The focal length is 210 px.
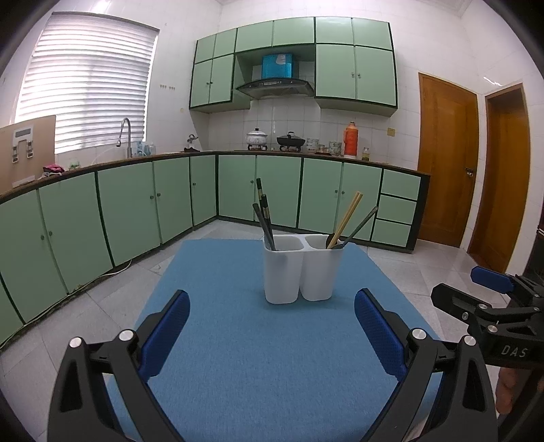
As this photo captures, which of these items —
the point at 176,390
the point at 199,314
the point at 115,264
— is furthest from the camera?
the point at 115,264

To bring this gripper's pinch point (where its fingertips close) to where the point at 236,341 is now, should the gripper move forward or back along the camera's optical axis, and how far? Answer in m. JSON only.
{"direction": "forward", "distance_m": 0.172}

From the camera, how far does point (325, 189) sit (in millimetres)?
1803

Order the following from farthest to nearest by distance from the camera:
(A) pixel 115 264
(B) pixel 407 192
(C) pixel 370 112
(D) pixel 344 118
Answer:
(D) pixel 344 118
(C) pixel 370 112
(B) pixel 407 192
(A) pixel 115 264

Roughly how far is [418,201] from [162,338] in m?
1.985

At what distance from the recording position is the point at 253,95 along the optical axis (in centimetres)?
208.4

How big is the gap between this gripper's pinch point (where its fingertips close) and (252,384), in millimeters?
203

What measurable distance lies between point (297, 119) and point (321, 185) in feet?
3.118

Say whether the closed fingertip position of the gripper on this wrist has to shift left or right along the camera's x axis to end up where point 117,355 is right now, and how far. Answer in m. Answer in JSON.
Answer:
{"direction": "left", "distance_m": 0.056}

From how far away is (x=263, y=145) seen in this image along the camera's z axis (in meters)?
2.125

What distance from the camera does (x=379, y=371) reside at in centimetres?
23.8

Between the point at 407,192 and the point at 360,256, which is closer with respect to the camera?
the point at 360,256

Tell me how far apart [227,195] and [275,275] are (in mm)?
1954

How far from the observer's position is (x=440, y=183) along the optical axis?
1.761 m

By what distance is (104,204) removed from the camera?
102.1 cm

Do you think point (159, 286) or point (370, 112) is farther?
point (370, 112)

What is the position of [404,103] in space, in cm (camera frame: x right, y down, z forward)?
(145.2, -140.5, 162.3)

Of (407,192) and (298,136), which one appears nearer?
(407,192)

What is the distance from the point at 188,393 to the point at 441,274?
1.936 m

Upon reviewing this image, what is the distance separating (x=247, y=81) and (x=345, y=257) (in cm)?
244.7

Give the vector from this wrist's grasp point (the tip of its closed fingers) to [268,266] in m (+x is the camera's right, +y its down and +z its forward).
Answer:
(-0.007, 0.027, 0.238)

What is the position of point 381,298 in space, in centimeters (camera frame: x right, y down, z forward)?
(24.8, 15.1, 41.0)

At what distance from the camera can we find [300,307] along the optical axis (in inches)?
15.25

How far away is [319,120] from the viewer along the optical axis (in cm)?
206.0

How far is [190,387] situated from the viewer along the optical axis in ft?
0.686

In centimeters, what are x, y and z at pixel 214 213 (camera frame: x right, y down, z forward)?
(-64.1, -19.9, 227.6)

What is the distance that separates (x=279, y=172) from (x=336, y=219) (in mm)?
682
